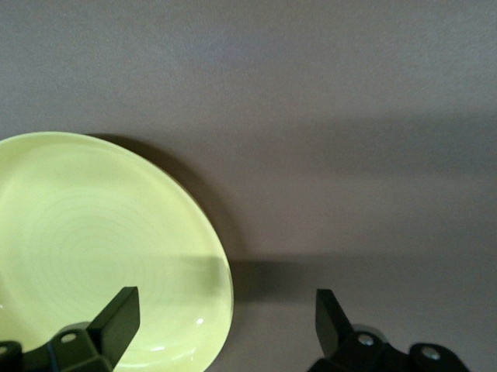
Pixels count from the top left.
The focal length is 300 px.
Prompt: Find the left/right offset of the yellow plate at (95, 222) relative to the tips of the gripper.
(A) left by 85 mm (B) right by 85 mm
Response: (A) left by 85 mm

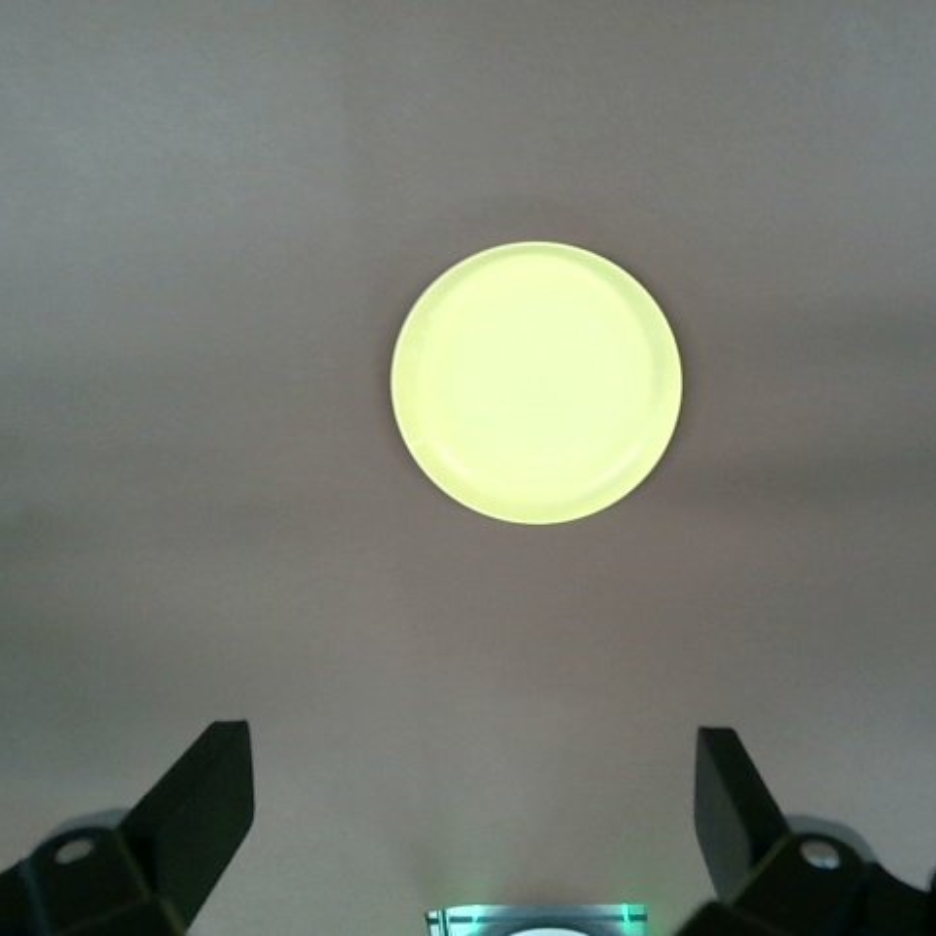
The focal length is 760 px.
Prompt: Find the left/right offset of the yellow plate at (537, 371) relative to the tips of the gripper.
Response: right by 18 mm

